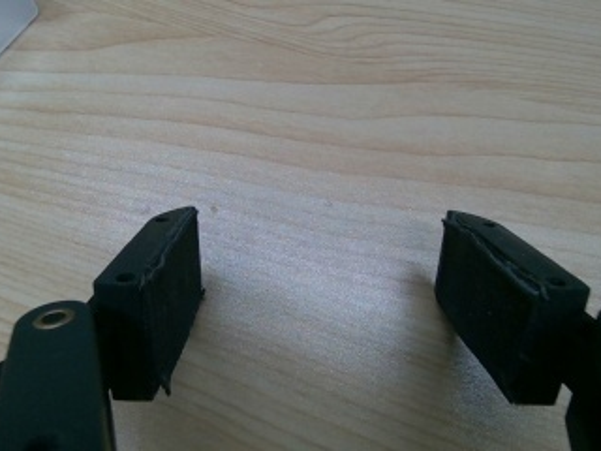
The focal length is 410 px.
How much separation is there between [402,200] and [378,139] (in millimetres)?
23

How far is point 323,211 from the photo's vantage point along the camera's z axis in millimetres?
119

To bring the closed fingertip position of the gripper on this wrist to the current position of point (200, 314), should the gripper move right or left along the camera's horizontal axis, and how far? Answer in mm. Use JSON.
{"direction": "left", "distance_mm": 31}

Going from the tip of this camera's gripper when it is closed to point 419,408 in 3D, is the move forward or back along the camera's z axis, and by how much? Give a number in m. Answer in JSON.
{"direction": "back", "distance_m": 0.017}

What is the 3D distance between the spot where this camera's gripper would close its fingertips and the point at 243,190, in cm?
2.9

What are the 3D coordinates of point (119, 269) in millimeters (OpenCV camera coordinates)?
(-30, 7, 66)

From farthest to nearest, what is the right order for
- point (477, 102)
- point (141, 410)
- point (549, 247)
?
1. point (477, 102)
2. point (549, 247)
3. point (141, 410)

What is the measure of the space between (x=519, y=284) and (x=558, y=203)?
72 millimetres

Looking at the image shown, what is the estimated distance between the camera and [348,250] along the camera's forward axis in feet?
0.373

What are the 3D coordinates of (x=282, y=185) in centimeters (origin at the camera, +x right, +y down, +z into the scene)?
(-0.5, -1.2, 12.3)

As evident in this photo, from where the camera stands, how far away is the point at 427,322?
10.5 centimetres

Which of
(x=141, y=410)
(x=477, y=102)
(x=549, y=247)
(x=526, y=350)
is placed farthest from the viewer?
(x=477, y=102)

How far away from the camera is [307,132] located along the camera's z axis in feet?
0.437

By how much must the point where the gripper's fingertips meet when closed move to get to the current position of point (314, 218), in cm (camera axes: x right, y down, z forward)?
(-0.1, -0.8, 0.6)

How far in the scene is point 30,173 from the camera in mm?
122

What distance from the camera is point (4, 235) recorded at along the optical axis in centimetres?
11.1

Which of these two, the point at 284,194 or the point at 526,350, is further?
the point at 284,194

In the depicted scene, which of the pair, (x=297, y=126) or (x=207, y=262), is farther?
(x=297, y=126)

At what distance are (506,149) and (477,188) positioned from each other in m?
0.020

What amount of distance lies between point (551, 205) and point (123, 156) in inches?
5.17

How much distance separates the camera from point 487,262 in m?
0.076

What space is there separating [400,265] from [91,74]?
125 mm

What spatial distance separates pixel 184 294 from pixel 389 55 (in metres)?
0.120

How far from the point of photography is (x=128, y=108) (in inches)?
5.34

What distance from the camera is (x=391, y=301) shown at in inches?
4.23

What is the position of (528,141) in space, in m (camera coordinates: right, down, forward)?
(0.074, -0.027, 0.135)
